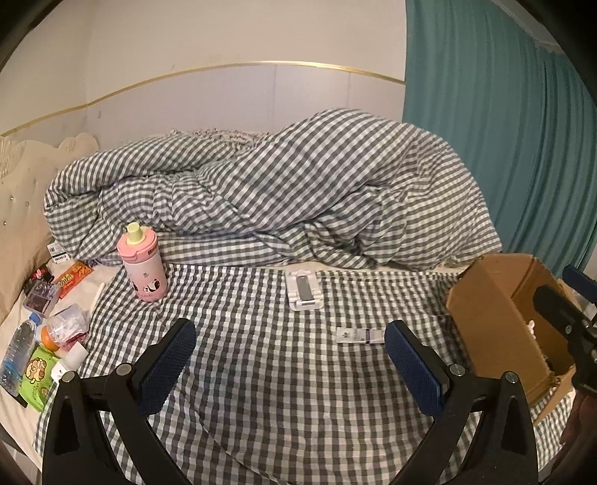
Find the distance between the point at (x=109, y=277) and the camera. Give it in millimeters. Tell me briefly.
It's about 439 millimeters away.

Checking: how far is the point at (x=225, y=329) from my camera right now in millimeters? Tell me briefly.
Approximately 368 millimeters.

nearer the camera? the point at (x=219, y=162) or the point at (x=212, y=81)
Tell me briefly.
The point at (x=219, y=162), by the look of it.

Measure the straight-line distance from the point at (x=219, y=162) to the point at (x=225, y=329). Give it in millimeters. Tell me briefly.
It comes to 331 millimeters.

